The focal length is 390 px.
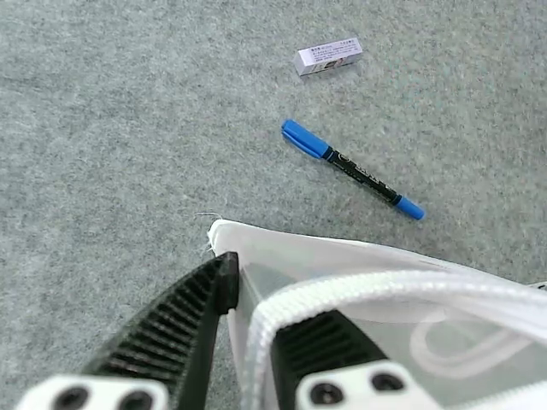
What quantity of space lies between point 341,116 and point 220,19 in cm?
11.5

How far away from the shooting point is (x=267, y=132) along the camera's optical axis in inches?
11.17

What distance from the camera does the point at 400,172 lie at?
1.003ft

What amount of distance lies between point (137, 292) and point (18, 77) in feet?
0.517

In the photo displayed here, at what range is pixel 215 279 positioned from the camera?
0.123m

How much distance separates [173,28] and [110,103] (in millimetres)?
71

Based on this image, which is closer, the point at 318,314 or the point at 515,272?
the point at 318,314

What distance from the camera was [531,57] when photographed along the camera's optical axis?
13.85 inches

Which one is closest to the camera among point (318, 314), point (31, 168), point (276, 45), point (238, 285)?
point (318, 314)

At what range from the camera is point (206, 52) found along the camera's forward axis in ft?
0.918

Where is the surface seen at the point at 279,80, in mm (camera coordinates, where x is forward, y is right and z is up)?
(291, 13, 90)

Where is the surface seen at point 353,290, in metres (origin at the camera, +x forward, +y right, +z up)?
(0.104, 0.024, -0.024)

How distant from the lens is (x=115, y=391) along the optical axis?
0.242 feet

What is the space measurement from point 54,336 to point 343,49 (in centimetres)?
28.4

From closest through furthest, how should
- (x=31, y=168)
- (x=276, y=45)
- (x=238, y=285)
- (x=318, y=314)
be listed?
(x=318, y=314) → (x=238, y=285) → (x=31, y=168) → (x=276, y=45)

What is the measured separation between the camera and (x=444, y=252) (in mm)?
308

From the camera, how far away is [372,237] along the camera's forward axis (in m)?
0.295

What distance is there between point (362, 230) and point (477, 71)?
178mm

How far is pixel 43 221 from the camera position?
24.3cm

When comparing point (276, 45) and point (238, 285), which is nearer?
point (238, 285)

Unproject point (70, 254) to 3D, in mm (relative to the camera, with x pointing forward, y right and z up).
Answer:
(244, -121, -34)

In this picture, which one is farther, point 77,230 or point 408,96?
point 408,96

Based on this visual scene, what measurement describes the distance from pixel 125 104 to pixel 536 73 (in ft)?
1.169
